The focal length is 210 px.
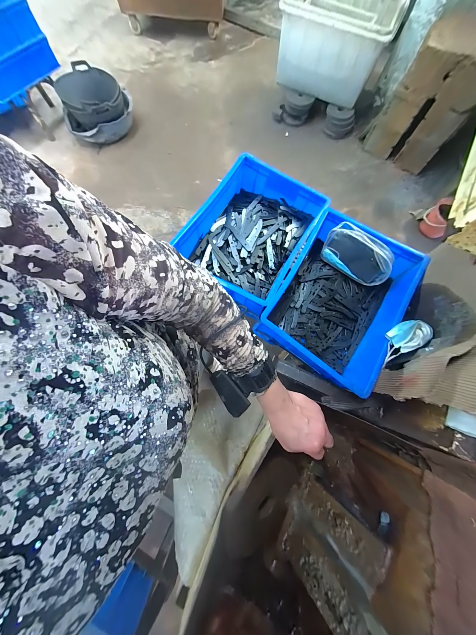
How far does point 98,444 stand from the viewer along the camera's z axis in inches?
5.68

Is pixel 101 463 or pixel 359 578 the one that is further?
pixel 359 578

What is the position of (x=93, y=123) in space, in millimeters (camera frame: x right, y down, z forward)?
(-1049, -1411, 1519)

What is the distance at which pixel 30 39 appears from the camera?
1300 mm

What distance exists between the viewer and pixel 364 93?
66.11 inches

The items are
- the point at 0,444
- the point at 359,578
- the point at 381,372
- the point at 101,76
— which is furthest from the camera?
the point at 101,76

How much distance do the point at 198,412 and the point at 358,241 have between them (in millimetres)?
653

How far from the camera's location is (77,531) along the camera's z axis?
14.4 centimetres

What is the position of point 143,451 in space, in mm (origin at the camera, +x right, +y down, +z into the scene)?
(-76, 109, 169)

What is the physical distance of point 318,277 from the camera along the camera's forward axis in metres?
0.65

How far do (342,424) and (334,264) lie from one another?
0.45 meters

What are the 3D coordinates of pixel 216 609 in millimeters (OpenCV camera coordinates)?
(-40, 557, 398)

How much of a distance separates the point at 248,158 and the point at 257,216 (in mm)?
162

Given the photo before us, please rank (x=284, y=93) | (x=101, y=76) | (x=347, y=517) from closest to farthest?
(x=347, y=517) → (x=101, y=76) → (x=284, y=93)

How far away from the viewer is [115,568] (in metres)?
0.17

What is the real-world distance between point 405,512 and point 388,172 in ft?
6.84

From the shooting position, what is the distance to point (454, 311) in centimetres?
41.5

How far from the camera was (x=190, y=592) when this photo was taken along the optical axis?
1.313 feet

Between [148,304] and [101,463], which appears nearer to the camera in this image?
[101,463]

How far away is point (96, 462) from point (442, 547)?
42.6cm

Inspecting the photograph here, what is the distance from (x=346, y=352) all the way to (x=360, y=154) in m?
1.87

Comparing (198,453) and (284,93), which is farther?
(284,93)

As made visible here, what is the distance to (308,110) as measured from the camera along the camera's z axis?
5.696ft
